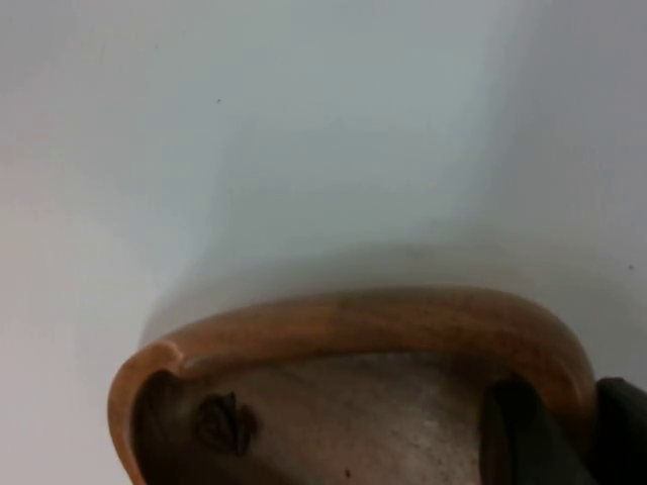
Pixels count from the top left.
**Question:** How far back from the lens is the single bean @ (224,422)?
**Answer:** Around 136 millimeters.

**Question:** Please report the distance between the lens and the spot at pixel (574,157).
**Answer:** Around 128 millimeters.

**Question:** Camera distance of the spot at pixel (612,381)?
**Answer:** Around 118 millimeters.

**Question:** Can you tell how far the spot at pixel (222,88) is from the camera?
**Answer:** Around 136 millimeters.

